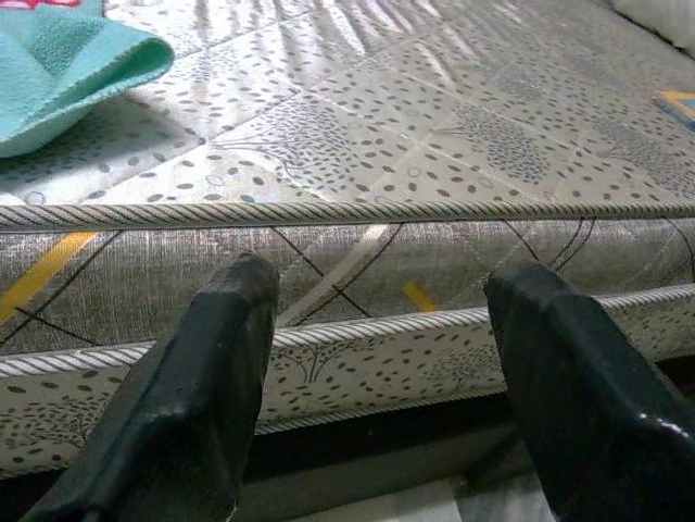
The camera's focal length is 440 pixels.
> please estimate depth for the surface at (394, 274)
26.6 cm
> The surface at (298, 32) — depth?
43.6 cm
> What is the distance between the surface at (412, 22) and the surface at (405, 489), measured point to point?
59.3 cm
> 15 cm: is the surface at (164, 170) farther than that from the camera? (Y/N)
Y
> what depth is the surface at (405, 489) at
56.9 cm
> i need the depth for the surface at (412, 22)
53.0 cm
